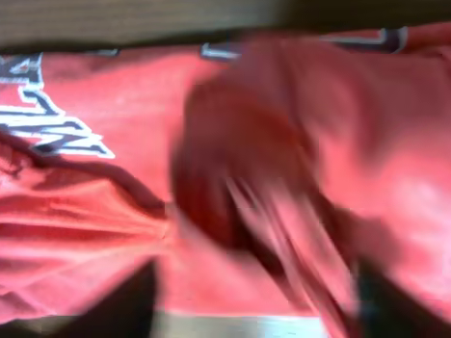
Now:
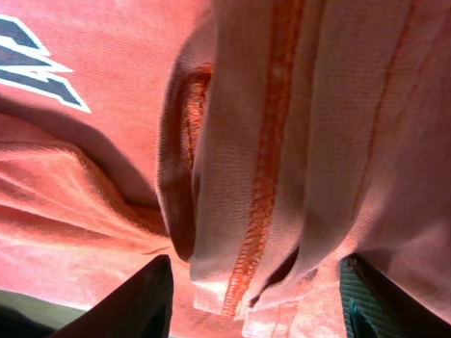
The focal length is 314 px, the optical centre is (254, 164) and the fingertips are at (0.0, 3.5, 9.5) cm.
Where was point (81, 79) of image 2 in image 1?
[109, 140]
